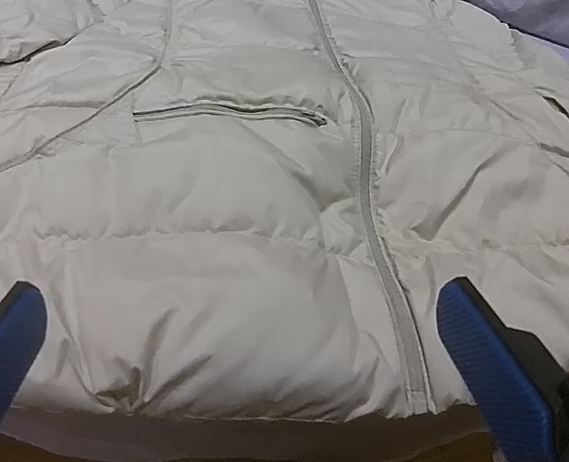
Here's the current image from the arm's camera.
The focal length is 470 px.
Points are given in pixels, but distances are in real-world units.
Euclidean distance the spot at (33, 267) to the spot at (330, 165) - 0.188 m.
the spot at (328, 129) or the spot at (361, 304) farther away - The spot at (328, 129).
depth to the spot at (96, 137) - 0.274 m.
